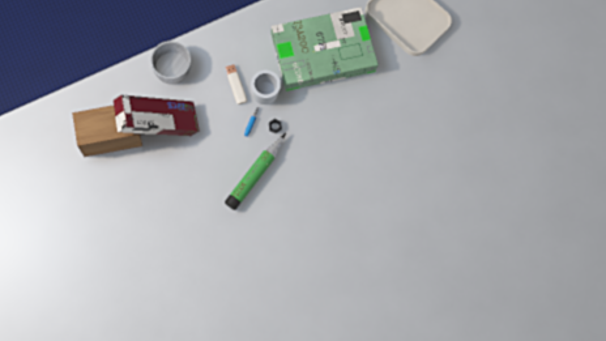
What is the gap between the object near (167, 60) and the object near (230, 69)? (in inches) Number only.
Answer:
1.8
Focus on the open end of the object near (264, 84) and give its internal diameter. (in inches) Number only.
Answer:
1.1
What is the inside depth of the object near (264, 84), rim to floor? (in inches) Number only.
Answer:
1.0
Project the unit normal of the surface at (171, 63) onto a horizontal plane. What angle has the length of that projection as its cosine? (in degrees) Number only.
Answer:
90
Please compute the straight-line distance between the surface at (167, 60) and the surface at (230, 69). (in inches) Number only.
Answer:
3.3
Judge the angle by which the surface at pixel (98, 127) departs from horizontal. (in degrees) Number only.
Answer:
0
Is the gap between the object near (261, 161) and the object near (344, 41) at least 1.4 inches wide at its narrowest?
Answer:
yes
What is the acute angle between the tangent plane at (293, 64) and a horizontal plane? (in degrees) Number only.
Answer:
0
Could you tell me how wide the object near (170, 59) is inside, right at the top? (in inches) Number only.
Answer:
1.9
